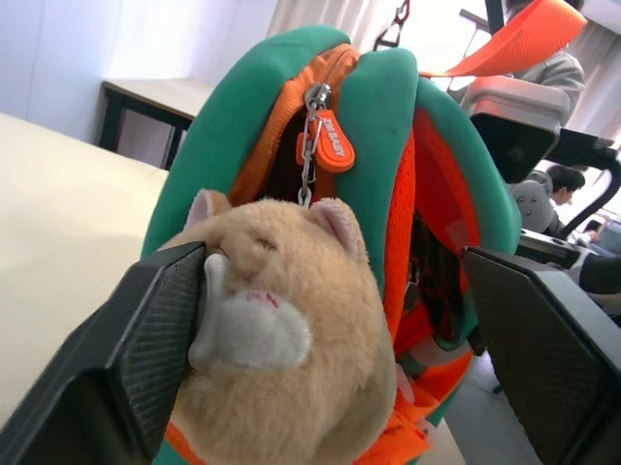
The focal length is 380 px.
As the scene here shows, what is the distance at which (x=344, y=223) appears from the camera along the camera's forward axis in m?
0.10

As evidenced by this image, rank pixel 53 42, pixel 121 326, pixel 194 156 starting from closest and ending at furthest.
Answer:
1. pixel 121 326
2. pixel 194 156
3. pixel 53 42

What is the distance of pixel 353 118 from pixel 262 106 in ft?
0.10

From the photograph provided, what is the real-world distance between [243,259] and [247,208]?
1.5 centimetres

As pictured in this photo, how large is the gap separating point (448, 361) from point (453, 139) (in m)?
0.10

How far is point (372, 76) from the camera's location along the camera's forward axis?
0.432ft

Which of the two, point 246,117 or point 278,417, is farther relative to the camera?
point 246,117

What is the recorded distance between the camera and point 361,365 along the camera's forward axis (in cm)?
8.8

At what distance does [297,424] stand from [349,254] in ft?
0.13

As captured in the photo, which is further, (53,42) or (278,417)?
(53,42)

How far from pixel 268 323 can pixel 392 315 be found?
0.06m

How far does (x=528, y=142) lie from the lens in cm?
18.0

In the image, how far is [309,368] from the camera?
0.261 ft

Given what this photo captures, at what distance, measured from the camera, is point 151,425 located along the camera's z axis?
0.07 m

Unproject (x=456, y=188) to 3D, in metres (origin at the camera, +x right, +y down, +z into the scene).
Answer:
(0.054, -0.017, 0.138)

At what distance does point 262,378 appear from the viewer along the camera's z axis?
0.08 meters

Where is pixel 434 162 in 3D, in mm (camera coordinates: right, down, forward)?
(47, -26, 140)

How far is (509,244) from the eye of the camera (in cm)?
13.4

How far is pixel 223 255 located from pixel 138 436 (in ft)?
0.13

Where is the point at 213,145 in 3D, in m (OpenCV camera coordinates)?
(-0.030, -0.029, 0.124)

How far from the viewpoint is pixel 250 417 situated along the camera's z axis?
77 millimetres

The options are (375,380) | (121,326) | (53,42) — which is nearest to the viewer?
(121,326)

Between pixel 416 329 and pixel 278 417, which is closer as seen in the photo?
pixel 278 417
